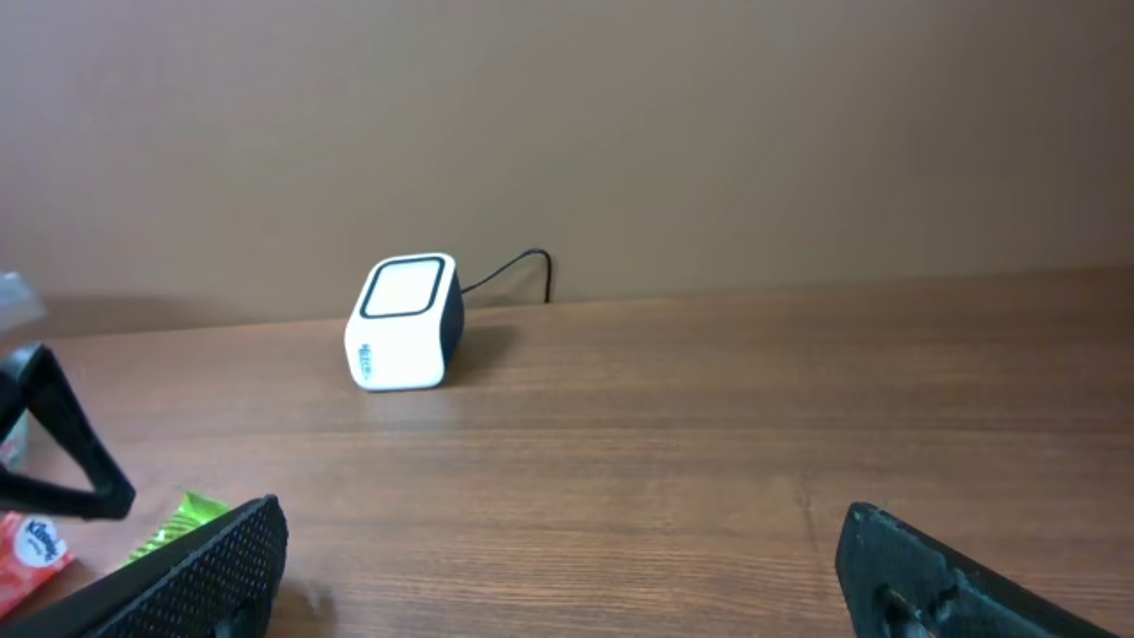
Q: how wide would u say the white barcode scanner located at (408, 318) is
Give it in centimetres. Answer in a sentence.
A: Side to side, the width of the white barcode scanner located at (408, 318) is about 10.3 cm.
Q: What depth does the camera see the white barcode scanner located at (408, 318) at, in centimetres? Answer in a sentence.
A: The white barcode scanner located at (408, 318) is at a depth of 50.5 cm.
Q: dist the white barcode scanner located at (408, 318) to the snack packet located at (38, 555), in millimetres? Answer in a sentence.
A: The Euclidean distance from the white barcode scanner located at (408, 318) to the snack packet located at (38, 555) measures 283 mm.
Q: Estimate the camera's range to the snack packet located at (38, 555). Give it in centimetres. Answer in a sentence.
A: From the viewpoint of this photo, the snack packet located at (38, 555) is 35.1 cm away.
